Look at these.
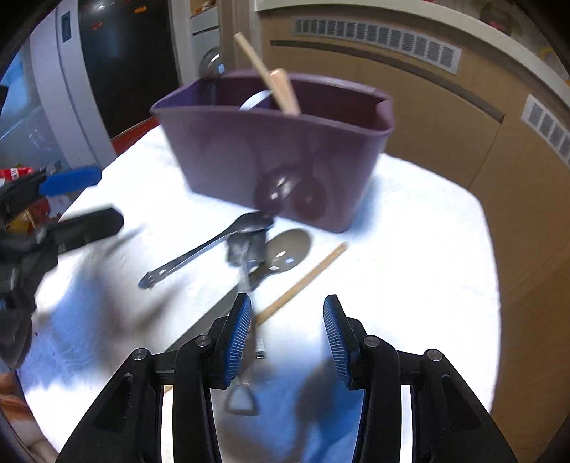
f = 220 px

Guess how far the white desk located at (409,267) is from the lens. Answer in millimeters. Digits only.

172

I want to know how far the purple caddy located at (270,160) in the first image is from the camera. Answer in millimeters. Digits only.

150

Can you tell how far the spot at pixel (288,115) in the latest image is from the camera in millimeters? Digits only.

115

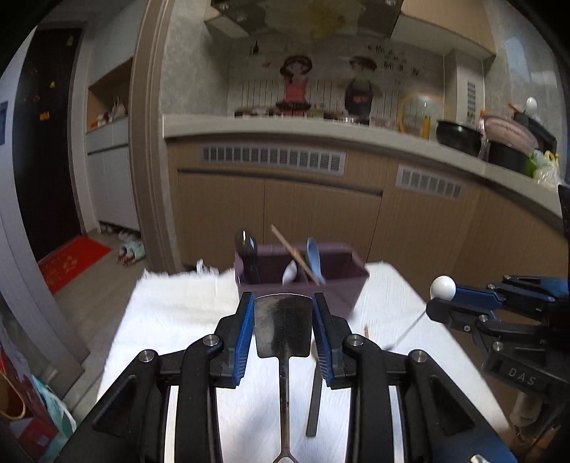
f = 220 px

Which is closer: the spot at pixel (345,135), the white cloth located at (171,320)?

white cloth located at (171,320)

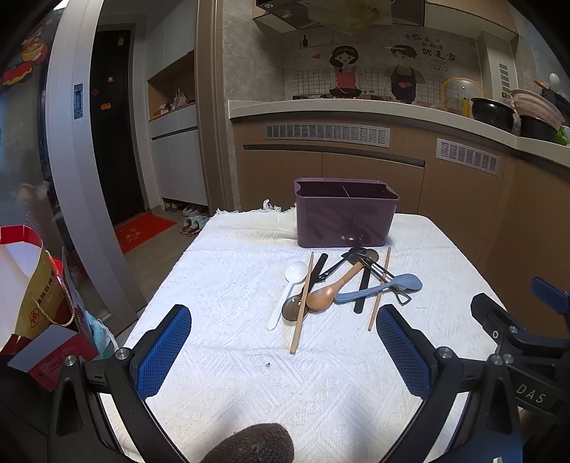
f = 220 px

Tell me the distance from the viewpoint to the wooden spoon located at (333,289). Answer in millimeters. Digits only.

309

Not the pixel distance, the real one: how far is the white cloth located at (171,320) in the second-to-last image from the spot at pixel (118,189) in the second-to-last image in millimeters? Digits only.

1573

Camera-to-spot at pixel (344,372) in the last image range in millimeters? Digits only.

201

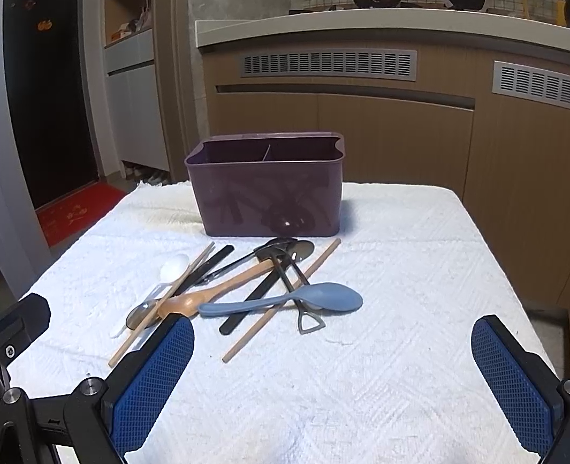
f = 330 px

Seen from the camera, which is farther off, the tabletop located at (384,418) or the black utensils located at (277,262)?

black utensils

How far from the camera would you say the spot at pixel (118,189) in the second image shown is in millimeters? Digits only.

1317

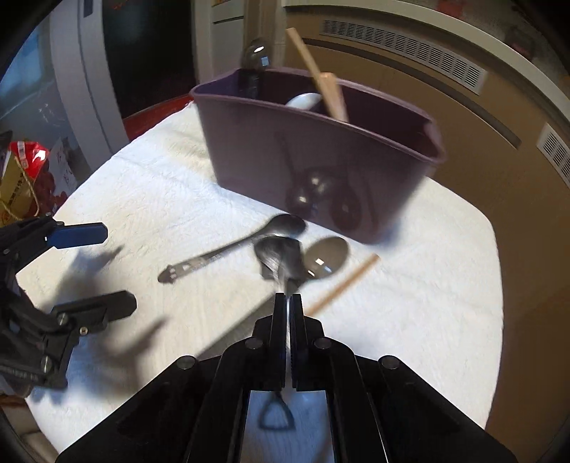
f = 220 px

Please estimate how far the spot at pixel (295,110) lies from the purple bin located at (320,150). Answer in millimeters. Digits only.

32

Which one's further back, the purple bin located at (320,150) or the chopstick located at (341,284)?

chopstick

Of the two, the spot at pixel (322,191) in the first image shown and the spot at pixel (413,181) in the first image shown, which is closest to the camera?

spot at pixel (322,191) in the first image shown

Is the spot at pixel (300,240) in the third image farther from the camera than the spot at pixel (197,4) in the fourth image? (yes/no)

No.

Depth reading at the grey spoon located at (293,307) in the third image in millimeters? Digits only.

280

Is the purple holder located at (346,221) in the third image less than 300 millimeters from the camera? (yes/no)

No.

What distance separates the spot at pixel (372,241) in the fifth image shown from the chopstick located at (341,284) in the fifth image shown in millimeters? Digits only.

55

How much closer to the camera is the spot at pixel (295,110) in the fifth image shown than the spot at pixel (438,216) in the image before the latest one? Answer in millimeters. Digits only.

312

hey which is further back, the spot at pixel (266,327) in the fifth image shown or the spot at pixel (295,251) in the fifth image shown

spot at pixel (295,251) in the fifth image shown

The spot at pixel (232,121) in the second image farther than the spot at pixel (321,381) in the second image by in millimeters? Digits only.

475

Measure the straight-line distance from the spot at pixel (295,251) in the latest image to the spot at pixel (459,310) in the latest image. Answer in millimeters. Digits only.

181

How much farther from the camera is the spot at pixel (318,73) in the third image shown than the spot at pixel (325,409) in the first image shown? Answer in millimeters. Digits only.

1079

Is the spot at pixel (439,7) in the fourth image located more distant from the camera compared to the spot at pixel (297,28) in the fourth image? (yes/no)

Yes.

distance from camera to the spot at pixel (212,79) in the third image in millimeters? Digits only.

844

